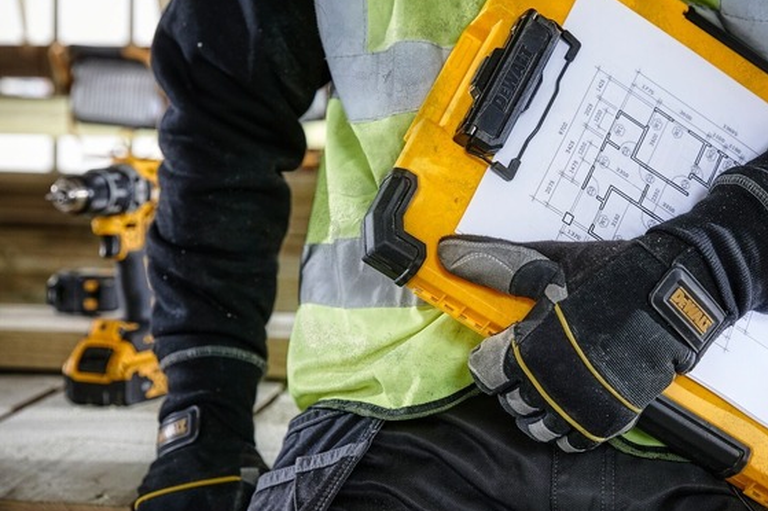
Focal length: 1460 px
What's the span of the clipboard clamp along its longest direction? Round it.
about 4 in

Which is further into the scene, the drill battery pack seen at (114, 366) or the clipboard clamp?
the drill battery pack

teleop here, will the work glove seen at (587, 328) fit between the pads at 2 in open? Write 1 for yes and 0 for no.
0

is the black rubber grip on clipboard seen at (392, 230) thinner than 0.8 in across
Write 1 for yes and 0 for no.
0

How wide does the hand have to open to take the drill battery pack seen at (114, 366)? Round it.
about 3 in

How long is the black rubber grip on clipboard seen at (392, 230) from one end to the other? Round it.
about 3 in

